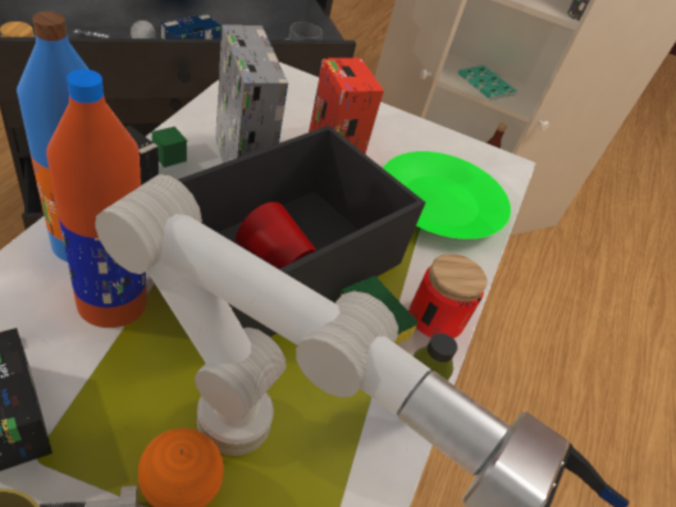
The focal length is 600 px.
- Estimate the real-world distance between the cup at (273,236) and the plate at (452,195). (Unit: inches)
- 15.5 in
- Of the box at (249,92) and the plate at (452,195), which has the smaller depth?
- the box
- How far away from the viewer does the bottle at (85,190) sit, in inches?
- 22.3 in
